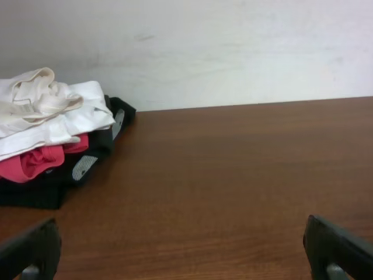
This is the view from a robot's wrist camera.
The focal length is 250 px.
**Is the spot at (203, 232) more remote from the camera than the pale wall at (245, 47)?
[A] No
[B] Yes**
A

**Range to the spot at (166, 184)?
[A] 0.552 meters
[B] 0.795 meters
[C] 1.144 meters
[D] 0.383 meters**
D

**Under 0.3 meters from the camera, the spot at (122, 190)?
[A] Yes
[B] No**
B

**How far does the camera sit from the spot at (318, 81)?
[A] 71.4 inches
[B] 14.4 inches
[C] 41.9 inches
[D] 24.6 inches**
D

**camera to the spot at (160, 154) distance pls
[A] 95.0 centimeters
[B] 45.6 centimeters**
B

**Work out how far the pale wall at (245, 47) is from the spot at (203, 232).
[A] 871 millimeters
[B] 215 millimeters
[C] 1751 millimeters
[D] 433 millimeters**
D

